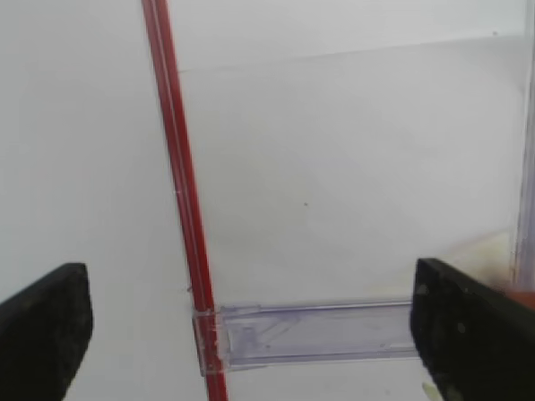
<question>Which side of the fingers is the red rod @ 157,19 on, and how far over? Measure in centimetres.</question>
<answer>Left: 4.0 centimetres</answer>
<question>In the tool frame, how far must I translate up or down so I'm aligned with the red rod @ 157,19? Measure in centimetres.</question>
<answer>Up: 6.9 centimetres</answer>
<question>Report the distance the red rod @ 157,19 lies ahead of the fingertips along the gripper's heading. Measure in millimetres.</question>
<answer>About 104 millimetres</answer>
